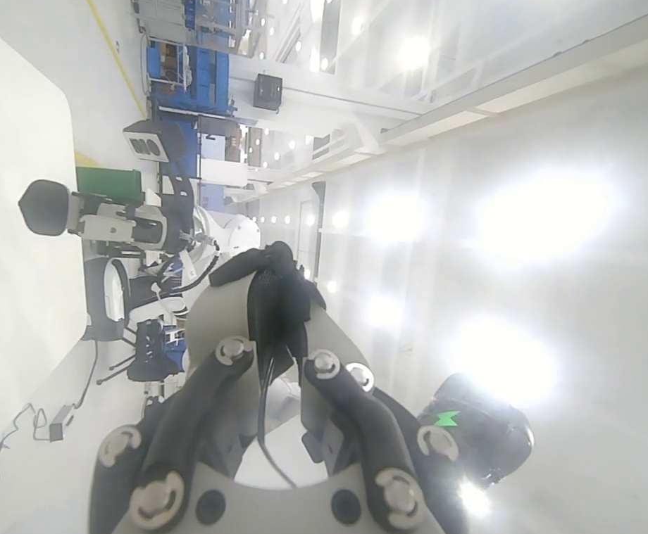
Depth estimate for the point at 110,227, please. Use a full sentence.
Answer:
Looking through the camera, the point at 110,227 is about 0.3 m away.
How do the point at 533,308 and the point at 605,12 compare, which is closer to the camera? Use a full sentence.
Answer:
In the comparison between the point at 533,308 and the point at 605,12, the closer to the camera is the point at 605,12.
Which one is deeper in the image, the point at 539,22 or the point at 273,191? Use a full sentence.
Answer:
Of the point at 273,191 and the point at 539,22, the camera is farther from the point at 273,191.
